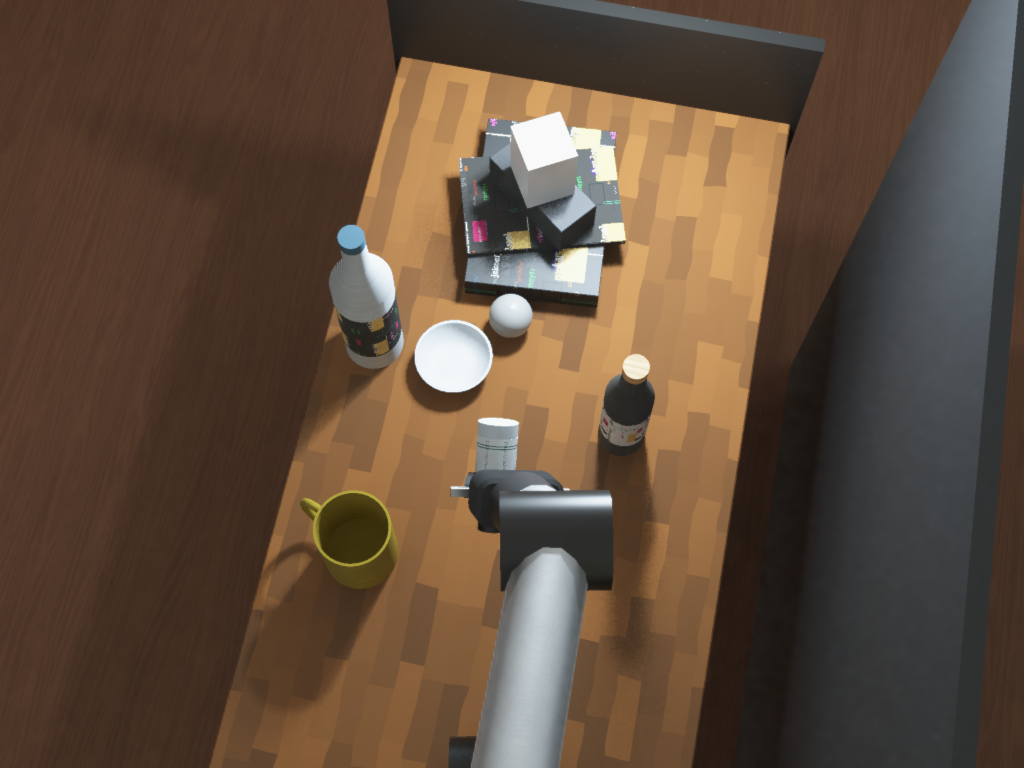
Prompt: Of the two, the box @ (x=543, y=159) and pixel (x=553, y=598), which one is farther back?
(A) the box @ (x=543, y=159)
(B) pixel (x=553, y=598)
Response: A

Prompt: Depth of pixel (x=180, y=514) from the viewer?
(A) 4.6 feet
(B) 8.8 feet
Response: B

Prompt: Estimate the distance between the camera and the bottle @ (x=365, y=302).
(A) 10.6 feet
(B) 2.8 feet
(C) 20.5 feet
(D) 5.5 feet
Response: D

Prompt: How far from the camera would you say pixel (x=561, y=235) is?
(A) 3.0 feet
(B) 6.0 feet
Response: B

Prompt: What's the distance to the bowl @ (x=453, y=356) from the camera position?
(A) 1.3 feet
(B) 2.1 feet
(C) 6.1 feet
(D) 3.6 feet
Response: C

Prompt: Tell me how far into the scene pixel (x=838, y=295) sits, measured from the camera.
(A) 2.0 feet
(B) 3.9 feet
(C) 7.7 feet
Response: C

Prompt: How distant is the bottle @ (x=365, y=302) from the bowl @ (x=453, y=356)?
(A) 1.2 feet
(B) 0.7 feet
Response: B

Prompt: Distance of the box @ (x=543, y=159) relative to pixel (x=838, y=295)?
(A) 2.6 feet
(B) 1.5 feet
Response: A

